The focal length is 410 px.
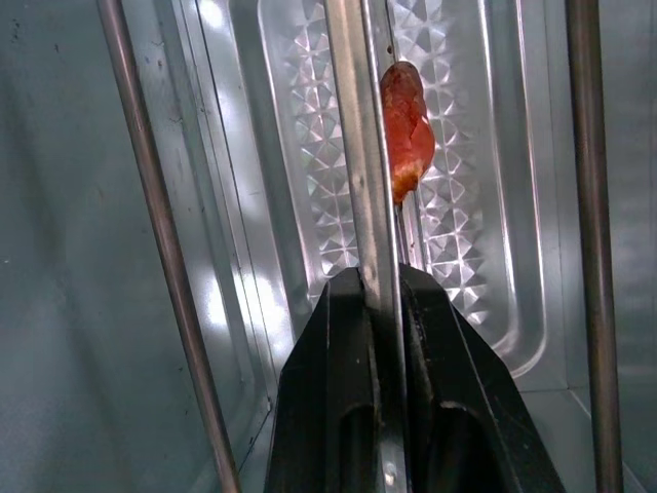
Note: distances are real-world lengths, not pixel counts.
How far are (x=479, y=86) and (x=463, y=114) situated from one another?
17 mm

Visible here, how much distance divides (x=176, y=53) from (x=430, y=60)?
0.15 m

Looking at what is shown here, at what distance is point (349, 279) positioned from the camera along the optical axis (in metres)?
0.08

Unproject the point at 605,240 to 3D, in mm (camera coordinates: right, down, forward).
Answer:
(56, -1, 79)

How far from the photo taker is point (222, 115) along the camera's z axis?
252 mm

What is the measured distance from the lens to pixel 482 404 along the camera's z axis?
0.06 m

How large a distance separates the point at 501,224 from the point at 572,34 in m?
0.18

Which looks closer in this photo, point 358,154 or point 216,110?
point 358,154

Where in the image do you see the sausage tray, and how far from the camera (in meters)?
(462, 205), 0.240 meters

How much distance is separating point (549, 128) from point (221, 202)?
0.20 metres

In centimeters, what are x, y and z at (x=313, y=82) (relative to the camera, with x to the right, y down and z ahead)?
(-0.6, -9.9, 24.5)

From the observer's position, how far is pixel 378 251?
0.230 ft

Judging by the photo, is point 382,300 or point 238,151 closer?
point 382,300

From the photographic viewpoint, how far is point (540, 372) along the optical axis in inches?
9.52

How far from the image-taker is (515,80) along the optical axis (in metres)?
0.22

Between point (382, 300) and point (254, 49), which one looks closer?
point (382, 300)

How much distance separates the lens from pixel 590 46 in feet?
0.24

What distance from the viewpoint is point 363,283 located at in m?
0.07
